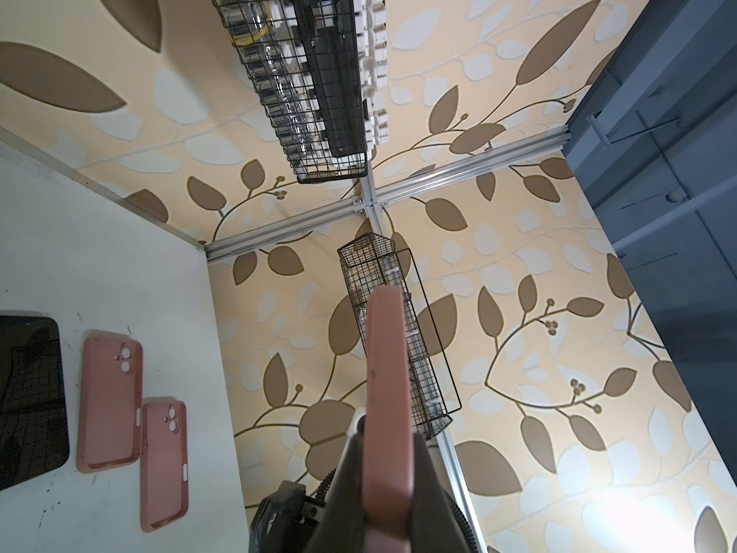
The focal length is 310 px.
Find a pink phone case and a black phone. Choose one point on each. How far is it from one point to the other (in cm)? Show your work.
Pink phone case: at (110, 421), depth ~ 37.8 cm
Black phone: at (34, 438), depth ~ 29.6 cm
Difference across the image ~ 2.0 cm
Depth difference = 37.8 - 29.6 = 8.2 cm
Total distance = sqrt(difference across the image**2 + depth difference**2) = sqrt(2.0**2 + 8.2**2) = 8.4 cm
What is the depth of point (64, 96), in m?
0.369
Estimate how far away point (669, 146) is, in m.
2.479
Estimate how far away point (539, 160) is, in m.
0.816
